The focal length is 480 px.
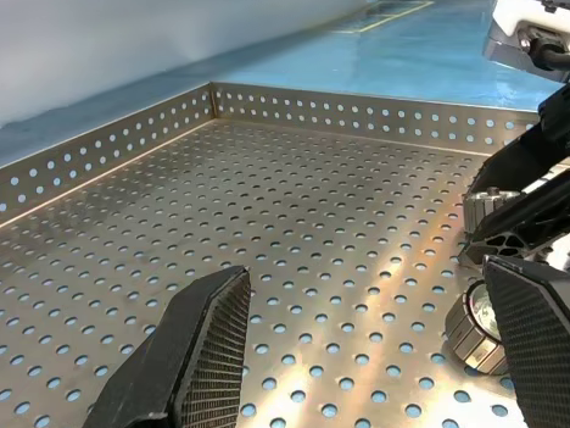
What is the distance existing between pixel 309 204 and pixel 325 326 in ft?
0.40

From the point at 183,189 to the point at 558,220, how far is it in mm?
269

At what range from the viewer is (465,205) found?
278 mm

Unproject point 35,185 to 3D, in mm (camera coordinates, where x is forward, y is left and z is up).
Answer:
(378, 189, 21)

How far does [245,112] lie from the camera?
0.50 m

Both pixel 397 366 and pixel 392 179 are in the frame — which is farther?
pixel 392 179

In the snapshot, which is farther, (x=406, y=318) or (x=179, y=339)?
(x=406, y=318)

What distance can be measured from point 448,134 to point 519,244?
0.17 m

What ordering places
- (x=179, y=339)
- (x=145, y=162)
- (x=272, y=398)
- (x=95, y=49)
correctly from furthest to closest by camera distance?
(x=95, y=49) → (x=145, y=162) → (x=272, y=398) → (x=179, y=339)

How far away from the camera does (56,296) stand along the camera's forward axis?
28.5cm

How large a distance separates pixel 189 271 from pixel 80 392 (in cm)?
9.1

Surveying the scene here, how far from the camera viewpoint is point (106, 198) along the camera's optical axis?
38.9 centimetres

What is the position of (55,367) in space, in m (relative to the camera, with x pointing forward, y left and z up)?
(0.238, 0.110, -0.074)

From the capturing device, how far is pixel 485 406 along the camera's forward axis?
189mm

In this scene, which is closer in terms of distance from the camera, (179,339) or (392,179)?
(179,339)

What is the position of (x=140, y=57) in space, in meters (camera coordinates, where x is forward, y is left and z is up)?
(0.663, 0.195, 0.212)

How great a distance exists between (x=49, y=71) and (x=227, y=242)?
40.0cm

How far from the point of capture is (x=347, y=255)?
0.941 ft

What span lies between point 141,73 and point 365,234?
0.49m

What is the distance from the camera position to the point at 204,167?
41.7 centimetres

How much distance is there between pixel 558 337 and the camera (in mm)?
71

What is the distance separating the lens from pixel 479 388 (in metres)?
0.20

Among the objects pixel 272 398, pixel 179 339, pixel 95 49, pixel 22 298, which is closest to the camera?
pixel 179 339
